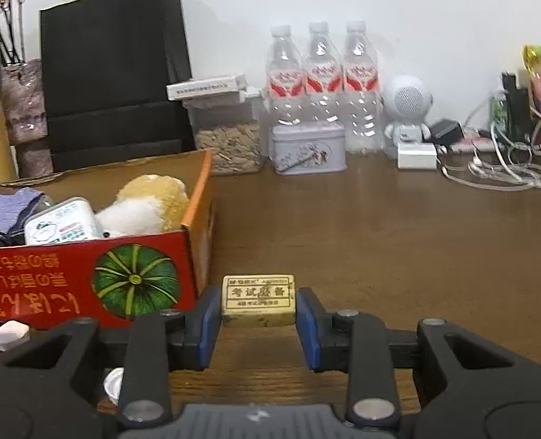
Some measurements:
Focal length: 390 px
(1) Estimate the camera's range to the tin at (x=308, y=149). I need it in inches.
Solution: Maybe 21.7 inches.
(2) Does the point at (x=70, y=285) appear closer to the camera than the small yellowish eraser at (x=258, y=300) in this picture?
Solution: no
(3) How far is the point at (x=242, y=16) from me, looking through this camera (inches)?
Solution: 23.2 inches from the camera.
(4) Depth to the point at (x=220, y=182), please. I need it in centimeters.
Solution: The camera is 54.9 centimeters from the point at (x=220, y=182).
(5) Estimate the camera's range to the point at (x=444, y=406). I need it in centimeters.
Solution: About 5.6 centimeters from the camera.
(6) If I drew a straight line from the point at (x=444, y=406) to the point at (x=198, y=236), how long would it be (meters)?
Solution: 0.225 meters
